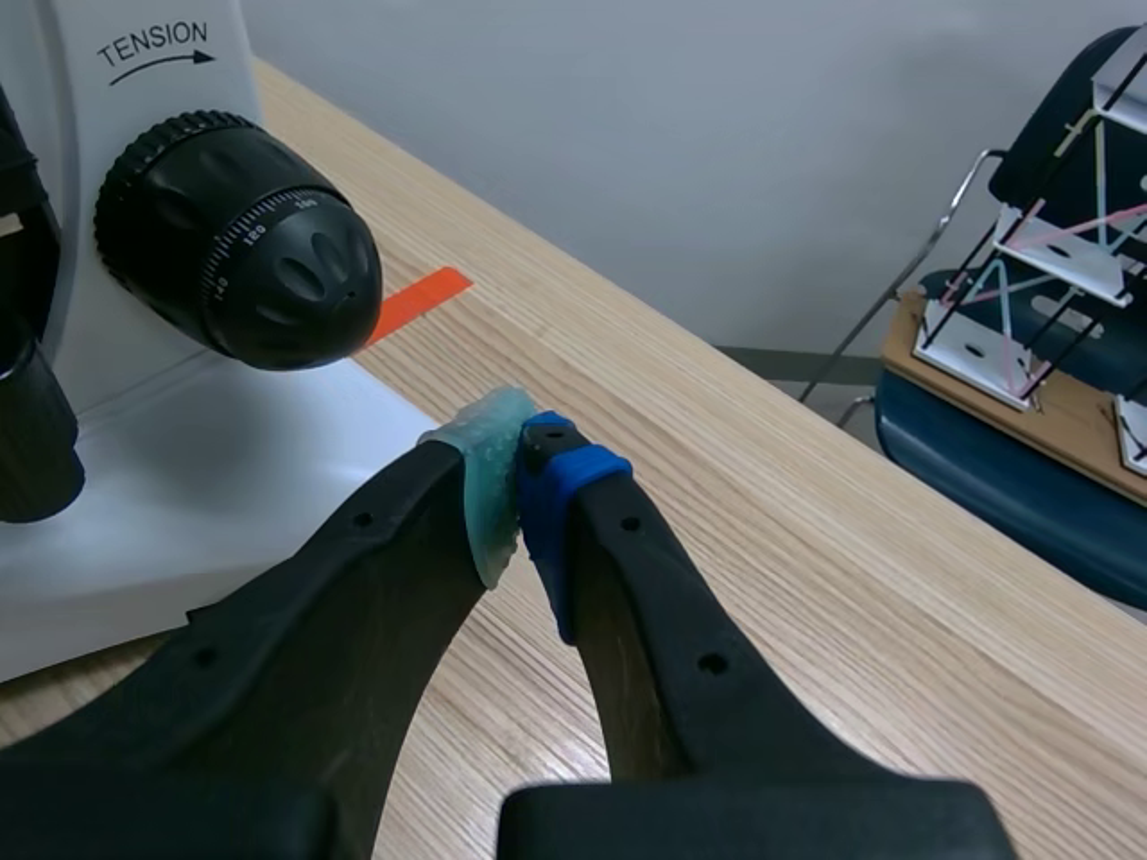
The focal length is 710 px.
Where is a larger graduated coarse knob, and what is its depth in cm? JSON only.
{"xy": [189, 199], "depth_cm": 16.1}
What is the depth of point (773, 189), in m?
1.130
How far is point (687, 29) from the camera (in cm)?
94.3
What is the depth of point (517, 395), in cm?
13.2
